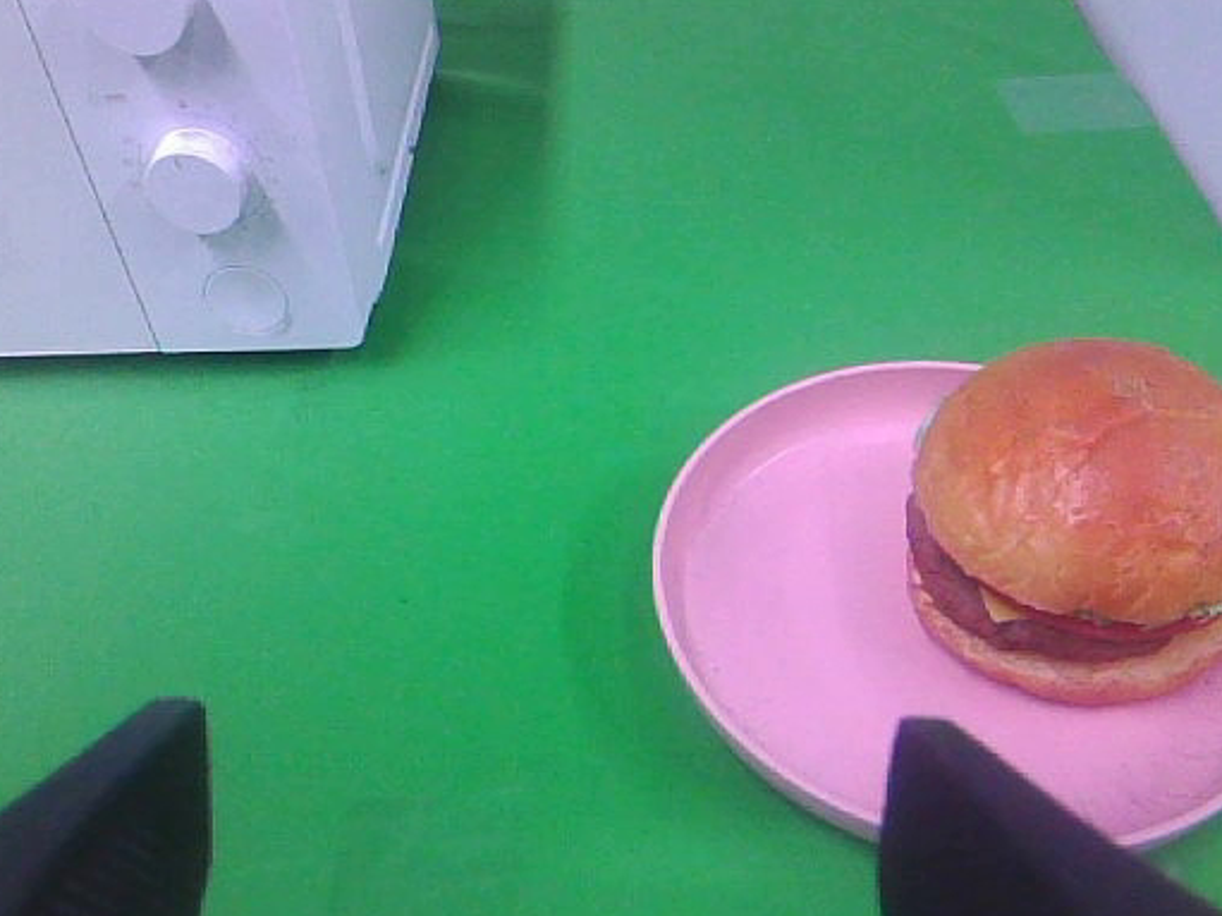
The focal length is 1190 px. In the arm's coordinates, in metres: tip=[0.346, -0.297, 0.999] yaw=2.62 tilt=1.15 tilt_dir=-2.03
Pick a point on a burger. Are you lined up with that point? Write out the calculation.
Burger: pixel (1094, 510)
Where the gripper would land if lowered vertically: below the picture
Gap right in the picture ≈ 0.130 m
Gap up in the picture ≈ 0.160 m
Picture right, in the arm's axes = (cos(yaw), sin(yaw)) = (cos(2.62), sin(2.62)) = (-0.867, 0.498)
Picture up, in the arm's axes = (-sin(yaw), cos(yaw)) = (-0.498, -0.867)
Move = gap right * picture right + gap up * picture up = 0.130 * (-0.867, 0.498) + 0.160 * (-0.498, -0.867) = (-0.192, -0.074) m
Goal = tip + move = (0.346, -0.297) + (-0.192, -0.074) = (0.154, -0.371) m
Distance to move = sqrt((-0.192)^2 + (-0.074)^2) = 0.206 m
Lined up (within 0.02 m)? 0.206 >= 0.02, so no
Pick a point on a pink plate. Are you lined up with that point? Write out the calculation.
Pink plate: pixel (795, 618)
Where the gripper would land if lowered vertically: below the picture
Gap right in the picture ≈ 0.058 m
Gap up in the picture ≈ 0.197 m
Picture right, in the arm's axes = (cos(yaw), sin(yaw)) = (cos(2.62), sin(2.62)) = (-0.867, 0.498)
Picture up, in the arm's axes = (-sin(yaw), cos(yaw)) = (-0.498, -0.867)
Move = gap right * picture right + gap up * picture up = 0.058 * (-0.867, 0.498) + 0.197 * (-0.498, -0.867) = (-0.148, -0.142) m
Goal = tip + move = (0.346, -0.297) + (-0.148, -0.142) = (0.198, -0.439) m
Distance to move = sqrt((-0.148)^2 + (-0.142)^2) = 0.205 m
Lined up (within 0.02 m)? 0.205 >= 0.02, so no
